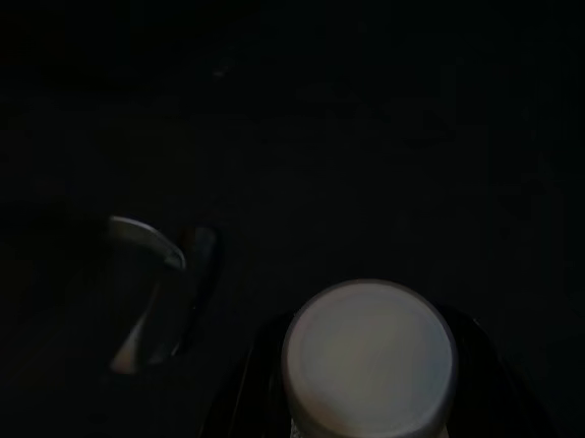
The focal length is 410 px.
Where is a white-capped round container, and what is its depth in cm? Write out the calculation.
Position in the image: (369, 355)
Edge pixels: (286, 389), (455, 371)
Span in pixels = √((455 - 286)² + (389 - 371)²) = 170 px
Physical span ≈ 3.1 cm
Distance = focal length · physical span / span in pixels = 410 · 3.1 / 170 = 7.5 cm
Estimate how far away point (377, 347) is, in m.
0.08
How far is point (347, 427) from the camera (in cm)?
7.0
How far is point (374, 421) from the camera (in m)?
0.07
